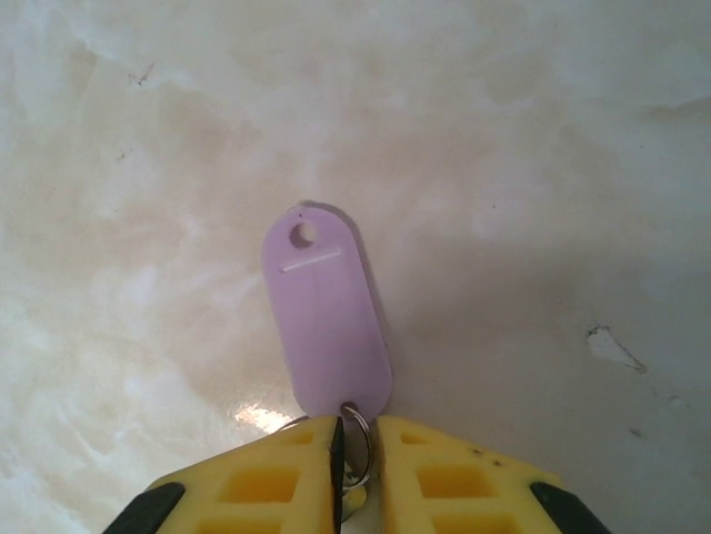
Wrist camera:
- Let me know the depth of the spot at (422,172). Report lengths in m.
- 0.092 m
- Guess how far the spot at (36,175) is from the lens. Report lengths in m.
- 0.124 m
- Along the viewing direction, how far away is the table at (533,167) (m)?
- 0.086 m
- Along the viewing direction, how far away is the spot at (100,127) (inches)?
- 4.6 in
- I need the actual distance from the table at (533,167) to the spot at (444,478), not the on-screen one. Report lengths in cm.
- 6.0 cm
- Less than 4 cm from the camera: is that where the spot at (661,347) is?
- No
